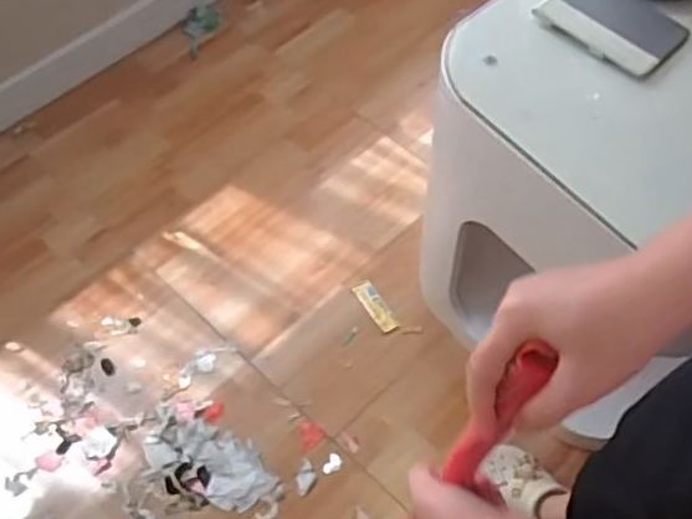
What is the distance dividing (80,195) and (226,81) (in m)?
0.44

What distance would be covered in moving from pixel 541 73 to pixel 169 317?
2.739 feet

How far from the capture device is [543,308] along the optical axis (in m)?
0.39

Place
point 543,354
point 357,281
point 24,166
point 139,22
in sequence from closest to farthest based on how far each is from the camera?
1. point 543,354
2. point 357,281
3. point 24,166
4. point 139,22

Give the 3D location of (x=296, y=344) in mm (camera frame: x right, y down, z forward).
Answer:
(-93, 163, 1421)

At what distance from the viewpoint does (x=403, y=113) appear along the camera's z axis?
1.74 meters

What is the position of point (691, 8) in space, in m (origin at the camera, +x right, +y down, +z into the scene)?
(0.490, -0.355, 1.071)

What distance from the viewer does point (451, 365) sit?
139.9 centimetres

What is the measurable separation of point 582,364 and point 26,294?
1.35m

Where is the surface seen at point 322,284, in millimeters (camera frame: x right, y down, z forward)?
(-46, 53, 1498)

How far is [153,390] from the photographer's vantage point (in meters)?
1.39

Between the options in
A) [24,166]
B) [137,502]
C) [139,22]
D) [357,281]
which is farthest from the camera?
[139,22]

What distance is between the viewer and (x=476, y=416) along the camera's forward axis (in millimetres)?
428

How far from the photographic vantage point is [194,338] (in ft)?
4.69

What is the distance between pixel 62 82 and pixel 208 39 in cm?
35.0

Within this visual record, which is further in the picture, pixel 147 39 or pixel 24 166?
pixel 147 39

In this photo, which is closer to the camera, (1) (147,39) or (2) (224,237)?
(2) (224,237)

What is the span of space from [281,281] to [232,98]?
531 mm

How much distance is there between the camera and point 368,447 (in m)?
1.30

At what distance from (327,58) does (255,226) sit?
52.8 centimetres

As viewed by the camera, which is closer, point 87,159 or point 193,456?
point 193,456

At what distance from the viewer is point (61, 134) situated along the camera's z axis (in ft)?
5.64

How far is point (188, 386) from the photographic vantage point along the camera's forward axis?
4.526ft
